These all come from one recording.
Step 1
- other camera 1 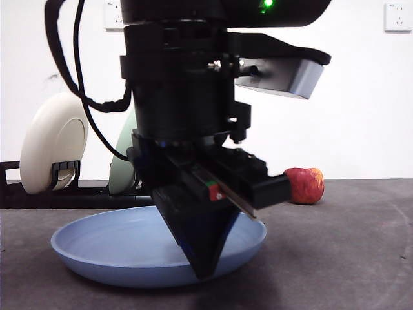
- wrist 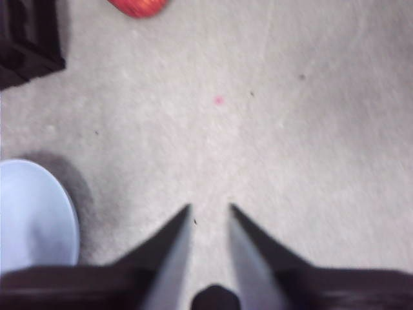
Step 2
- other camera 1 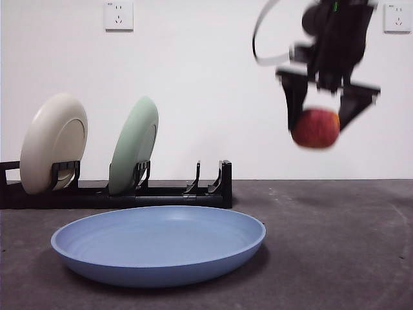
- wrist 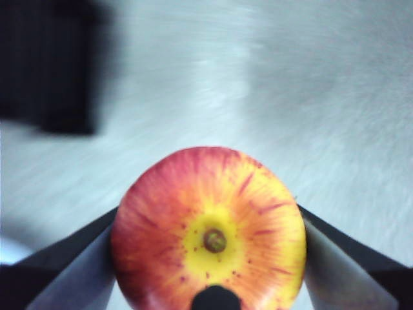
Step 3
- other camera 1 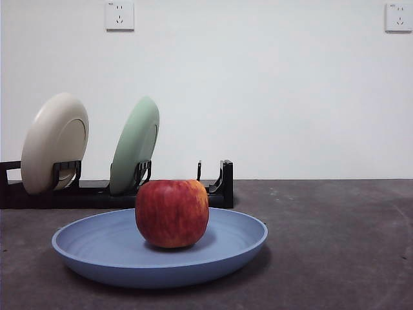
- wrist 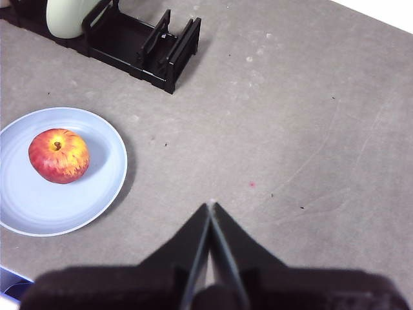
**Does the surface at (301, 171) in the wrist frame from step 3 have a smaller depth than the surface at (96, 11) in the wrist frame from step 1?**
no

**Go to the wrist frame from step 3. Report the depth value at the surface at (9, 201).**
approx. 41.6 centimetres

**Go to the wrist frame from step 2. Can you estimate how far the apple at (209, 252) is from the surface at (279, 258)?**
approx. 2.2 centimetres

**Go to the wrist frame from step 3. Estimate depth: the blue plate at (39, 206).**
approx. 41.9 centimetres

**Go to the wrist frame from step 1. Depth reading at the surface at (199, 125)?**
approx. 33.0 centimetres

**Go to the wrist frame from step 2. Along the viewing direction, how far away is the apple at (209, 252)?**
approx. 8.8 centimetres

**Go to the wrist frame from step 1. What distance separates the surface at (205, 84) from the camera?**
approx. 33.4 centimetres

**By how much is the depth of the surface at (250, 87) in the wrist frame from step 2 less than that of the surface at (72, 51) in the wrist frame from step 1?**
14.5 centimetres

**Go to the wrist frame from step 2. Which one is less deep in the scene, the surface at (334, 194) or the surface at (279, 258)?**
the surface at (279, 258)

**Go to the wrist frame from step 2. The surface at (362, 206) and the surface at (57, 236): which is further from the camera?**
the surface at (57, 236)

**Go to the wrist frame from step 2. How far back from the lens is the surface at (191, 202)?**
approx. 9.1 centimetres

